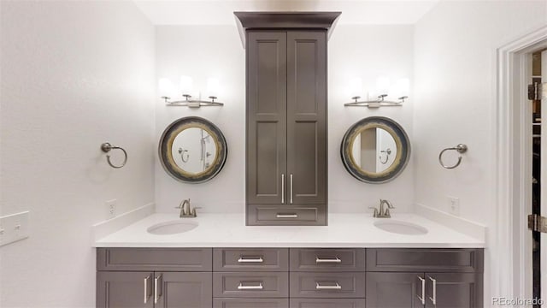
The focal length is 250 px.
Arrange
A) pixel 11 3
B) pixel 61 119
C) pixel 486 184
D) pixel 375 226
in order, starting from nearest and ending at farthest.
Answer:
pixel 11 3, pixel 61 119, pixel 486 184, pixel 375 226

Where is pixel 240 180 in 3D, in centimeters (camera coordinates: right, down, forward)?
(-31, 24, 238)

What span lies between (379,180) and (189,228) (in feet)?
5.63

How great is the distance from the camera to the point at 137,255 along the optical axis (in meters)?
1.59

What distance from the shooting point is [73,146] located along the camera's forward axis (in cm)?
141

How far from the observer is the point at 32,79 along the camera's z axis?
1.15m

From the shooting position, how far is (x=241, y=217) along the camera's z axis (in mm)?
2248

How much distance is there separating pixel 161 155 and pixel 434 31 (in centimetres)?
254

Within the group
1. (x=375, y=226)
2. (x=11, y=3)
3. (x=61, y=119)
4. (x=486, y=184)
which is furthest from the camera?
(x=375, y=226)

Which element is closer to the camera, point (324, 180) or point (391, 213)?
point (324, 180)

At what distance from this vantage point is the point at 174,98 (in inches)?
91.1

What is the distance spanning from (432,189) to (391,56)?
1.25m

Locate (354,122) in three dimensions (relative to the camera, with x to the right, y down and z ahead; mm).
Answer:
(748, -289, 2357)

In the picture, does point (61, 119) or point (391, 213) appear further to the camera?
point (391, 213)

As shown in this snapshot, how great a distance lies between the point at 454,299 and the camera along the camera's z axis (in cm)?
158

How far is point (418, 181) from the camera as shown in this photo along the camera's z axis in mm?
2301

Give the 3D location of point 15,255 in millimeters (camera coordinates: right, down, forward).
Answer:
(-1109, 436, 1096)

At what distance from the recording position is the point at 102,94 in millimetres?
1644

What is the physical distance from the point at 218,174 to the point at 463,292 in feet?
6.48

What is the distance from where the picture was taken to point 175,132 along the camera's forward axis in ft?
7.55

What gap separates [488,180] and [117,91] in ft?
8.21

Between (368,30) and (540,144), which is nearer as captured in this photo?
(540,144)

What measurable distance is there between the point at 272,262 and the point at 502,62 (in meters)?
1.81
